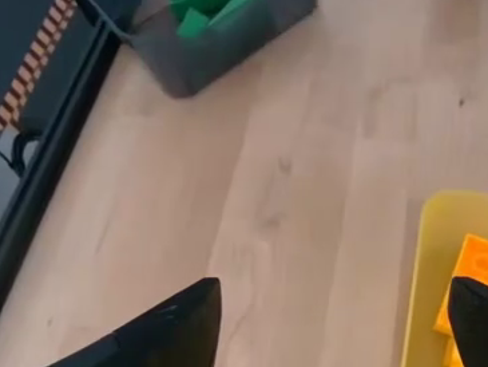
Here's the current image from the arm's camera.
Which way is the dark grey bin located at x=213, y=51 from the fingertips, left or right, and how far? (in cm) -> 8.1 cm left
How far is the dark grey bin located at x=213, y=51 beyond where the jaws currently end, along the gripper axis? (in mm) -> 299 mm
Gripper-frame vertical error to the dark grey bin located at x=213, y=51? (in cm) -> 7.2 cm up
